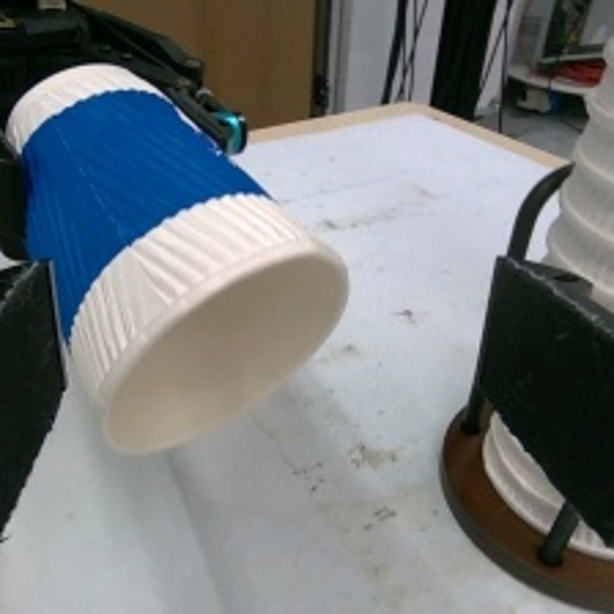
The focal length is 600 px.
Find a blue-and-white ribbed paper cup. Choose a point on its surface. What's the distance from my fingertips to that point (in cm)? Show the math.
Where the fingertips would meet: pixel (271, 373), depth ≈ 11.2 cm
Blue-and-white ribbed paper cup: pixel (201, 286), depth ≈ 11.8 cm
Ahead = object depth - fingertip depth = 11.8 - 11.2 = 0.6 cm
Right of the fingertips ≈ -1.3 cm
Down from the fingertips ≈ -1.7 cm
Total distance = sqrt(ahead^2 + right^2 + down^2) = sqrt(0.6^2 + (-1.3)^2 + (-1.7)^2) = 2.2 cm
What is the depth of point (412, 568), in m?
0.222
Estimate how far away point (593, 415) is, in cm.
8.0
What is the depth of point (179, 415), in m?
0.157
